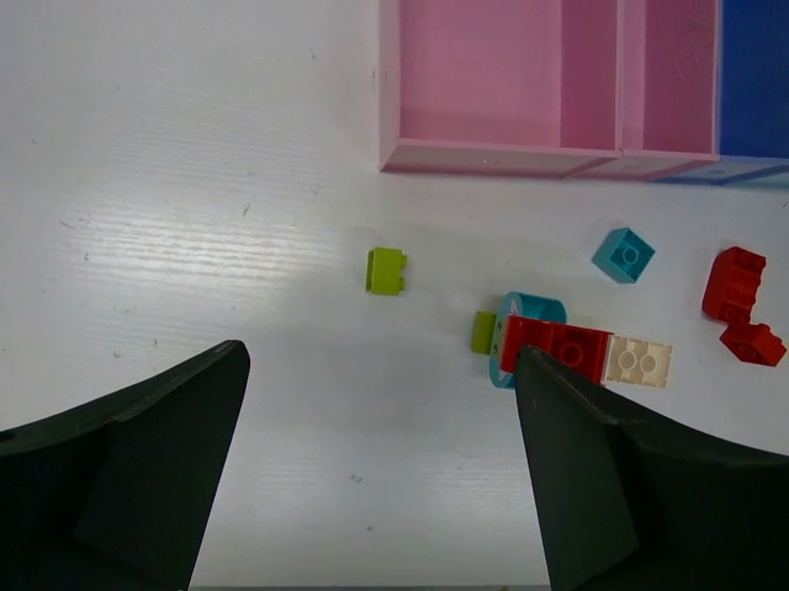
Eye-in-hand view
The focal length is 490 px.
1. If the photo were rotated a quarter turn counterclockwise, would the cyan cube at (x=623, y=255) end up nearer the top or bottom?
top
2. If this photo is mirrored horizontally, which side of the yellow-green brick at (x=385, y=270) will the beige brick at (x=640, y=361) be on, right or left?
left
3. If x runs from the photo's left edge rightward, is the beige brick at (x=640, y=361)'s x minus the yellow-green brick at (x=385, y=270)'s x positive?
yes
